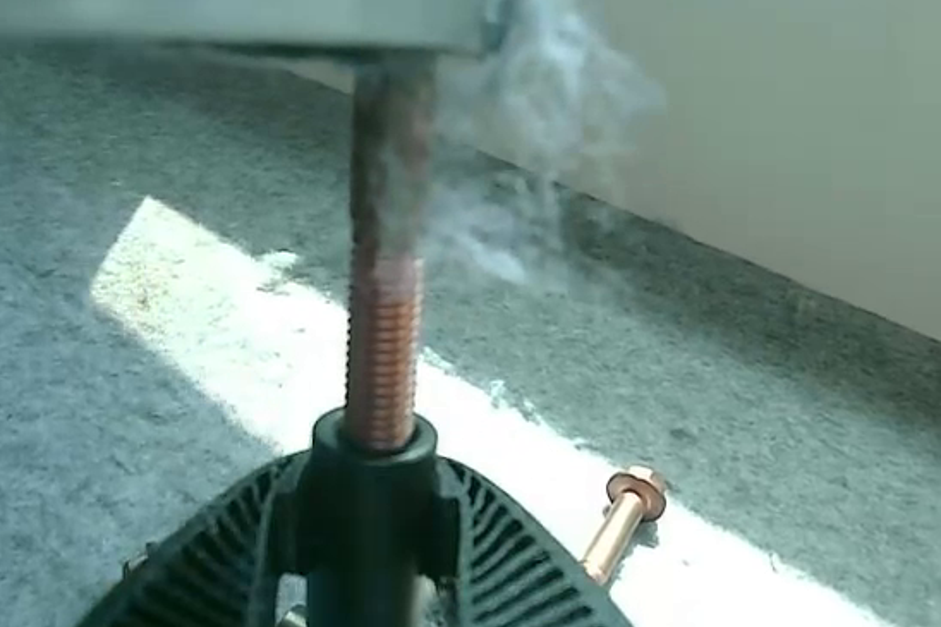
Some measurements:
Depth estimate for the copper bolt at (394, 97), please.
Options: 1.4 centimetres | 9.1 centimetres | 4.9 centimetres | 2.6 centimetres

9.1 centimetres

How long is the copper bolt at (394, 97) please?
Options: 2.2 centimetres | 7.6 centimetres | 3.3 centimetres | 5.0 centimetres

5.0 centimetres

